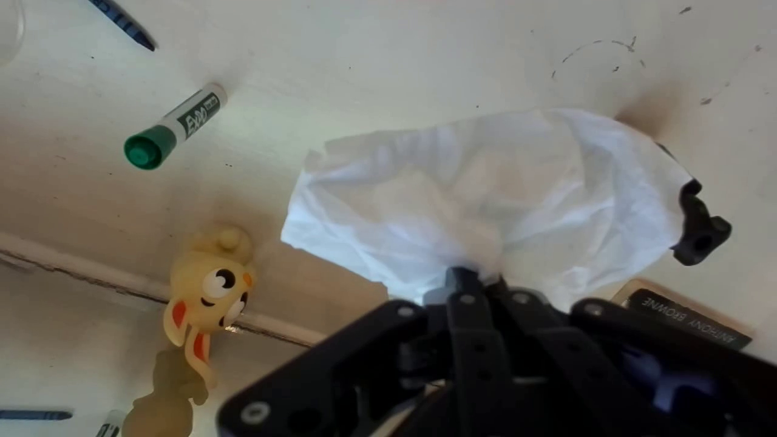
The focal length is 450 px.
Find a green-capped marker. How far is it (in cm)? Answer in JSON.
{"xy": [149, 146], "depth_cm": 22.6}
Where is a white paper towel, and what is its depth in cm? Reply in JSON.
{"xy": [530, 196], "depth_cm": 14.3}
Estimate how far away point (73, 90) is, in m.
0.323
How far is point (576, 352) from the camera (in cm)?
9.3
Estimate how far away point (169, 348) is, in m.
0.460
